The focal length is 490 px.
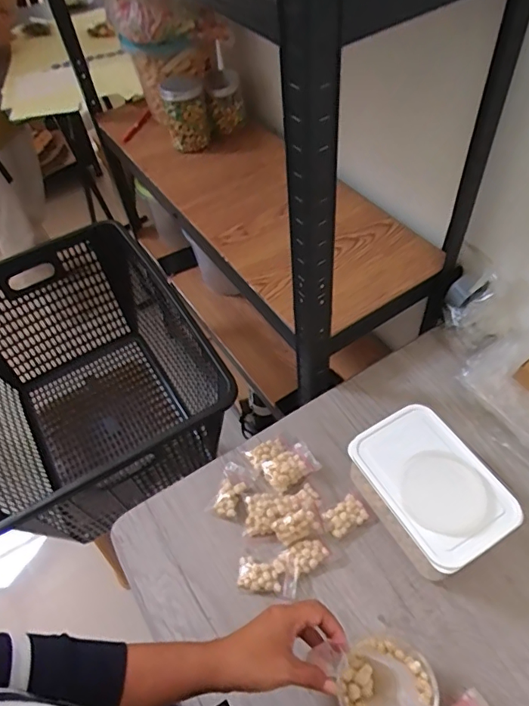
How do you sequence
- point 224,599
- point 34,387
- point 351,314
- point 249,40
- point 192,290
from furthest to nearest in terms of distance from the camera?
point 192,290 > point 34,387 > point 249,40 > point 351,314 > point 224,599

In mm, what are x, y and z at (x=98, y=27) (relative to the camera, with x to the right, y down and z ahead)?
(-452, -886, 1340)

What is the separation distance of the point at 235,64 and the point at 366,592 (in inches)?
39.73

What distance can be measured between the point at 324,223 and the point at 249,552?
0.429 metres

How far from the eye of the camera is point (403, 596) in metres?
0.605

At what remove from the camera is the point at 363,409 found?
767mm

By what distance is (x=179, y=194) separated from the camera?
99.1cm

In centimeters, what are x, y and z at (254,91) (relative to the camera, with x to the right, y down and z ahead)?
(-2.2, -56.7, 106.7)

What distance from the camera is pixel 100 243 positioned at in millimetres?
1061

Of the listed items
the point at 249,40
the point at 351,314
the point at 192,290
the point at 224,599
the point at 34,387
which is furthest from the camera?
the point at 192,290

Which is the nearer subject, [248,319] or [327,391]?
[327,391]

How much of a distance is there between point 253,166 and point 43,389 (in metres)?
0.694

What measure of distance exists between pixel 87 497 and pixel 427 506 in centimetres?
50.8

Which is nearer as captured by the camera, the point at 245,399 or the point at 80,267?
the point at 80,267

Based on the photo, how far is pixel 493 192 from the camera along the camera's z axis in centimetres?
69.3

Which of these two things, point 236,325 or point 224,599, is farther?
point 236,325

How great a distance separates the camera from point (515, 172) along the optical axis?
2.138 feet

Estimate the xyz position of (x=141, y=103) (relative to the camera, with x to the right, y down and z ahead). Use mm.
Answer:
(-298, -604, 1194)

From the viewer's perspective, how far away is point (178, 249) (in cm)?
137.0

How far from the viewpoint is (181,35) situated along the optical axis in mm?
967

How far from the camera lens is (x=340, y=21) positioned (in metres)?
0.405

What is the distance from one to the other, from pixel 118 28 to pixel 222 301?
632 millimetres

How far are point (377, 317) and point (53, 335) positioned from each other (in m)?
0.756
